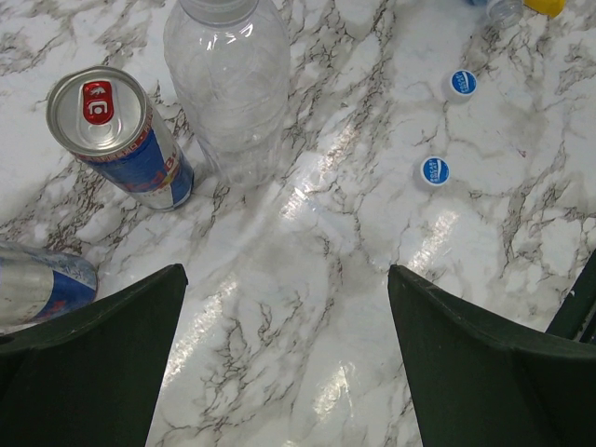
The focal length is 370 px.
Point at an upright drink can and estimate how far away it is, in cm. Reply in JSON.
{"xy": [120, 140], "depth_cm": 19.0}
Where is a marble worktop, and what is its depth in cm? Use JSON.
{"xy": [307, 279], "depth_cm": 31.6}
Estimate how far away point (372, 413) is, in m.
0.30
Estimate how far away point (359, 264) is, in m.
0.32
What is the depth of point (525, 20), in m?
0.39
